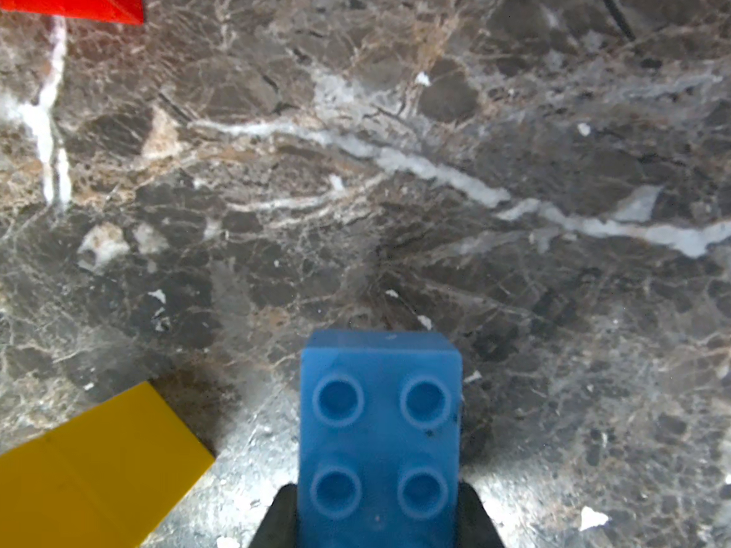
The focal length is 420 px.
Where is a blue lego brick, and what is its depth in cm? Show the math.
Position in the image: (379, 382)
Edge pixels: (299, 475), (457, 478)
Apparent size = sqrt((457 - 299)^2 + (478 - 475)^2) = 158 px
True size ≈ 3.0 cm
Distance = focal length * true size / apparent size = 420 * 3.0 / 158 = 8.0 cm
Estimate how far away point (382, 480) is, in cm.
7.8
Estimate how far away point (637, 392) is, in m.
0.118
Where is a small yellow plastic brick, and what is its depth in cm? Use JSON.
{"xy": [8, 547], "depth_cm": 7.3}
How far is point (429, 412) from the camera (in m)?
0.078
